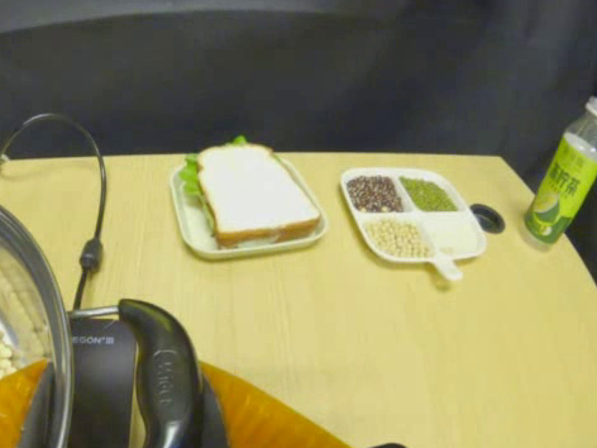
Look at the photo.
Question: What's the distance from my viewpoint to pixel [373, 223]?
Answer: about 447mm

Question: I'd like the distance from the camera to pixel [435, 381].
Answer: about 322mm

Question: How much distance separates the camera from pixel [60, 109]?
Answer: about 529mm

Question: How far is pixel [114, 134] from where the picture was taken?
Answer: about 589mm

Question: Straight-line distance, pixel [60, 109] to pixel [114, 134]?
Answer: about 101mm

